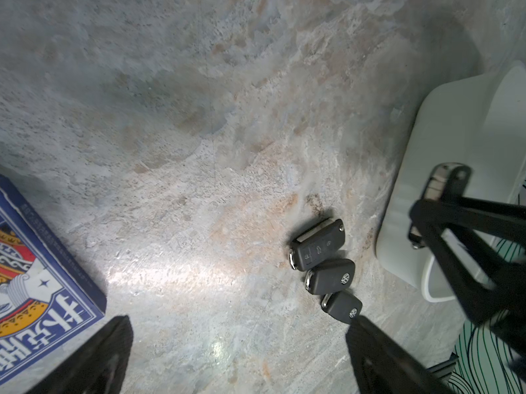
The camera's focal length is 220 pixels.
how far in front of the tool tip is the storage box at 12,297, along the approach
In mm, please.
16 millimeters
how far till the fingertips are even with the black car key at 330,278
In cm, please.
11.1 centimeters
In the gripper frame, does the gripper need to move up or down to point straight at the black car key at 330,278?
down
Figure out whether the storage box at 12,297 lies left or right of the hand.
left
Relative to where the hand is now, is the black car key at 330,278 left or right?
right
